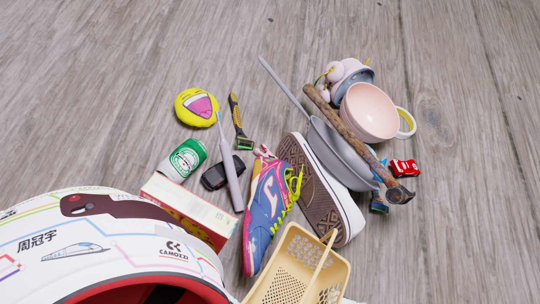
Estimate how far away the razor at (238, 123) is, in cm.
82.4
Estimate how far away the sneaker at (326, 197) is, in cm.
77.0
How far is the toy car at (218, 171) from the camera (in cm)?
73.7
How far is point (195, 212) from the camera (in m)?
0.58
